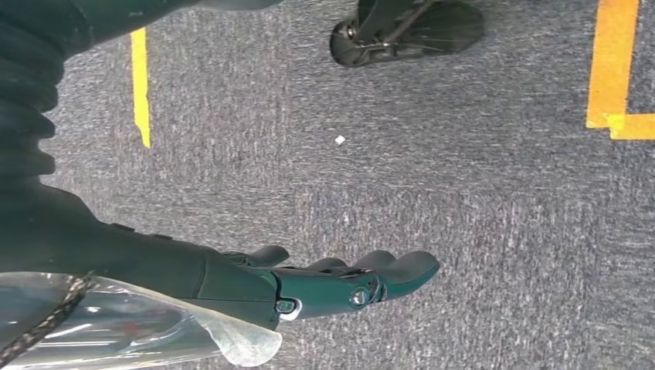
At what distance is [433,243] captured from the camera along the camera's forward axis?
1.779 ft

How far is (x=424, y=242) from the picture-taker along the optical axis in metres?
0.547

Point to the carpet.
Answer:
[479,193]

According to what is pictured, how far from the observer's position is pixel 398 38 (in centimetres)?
54.8
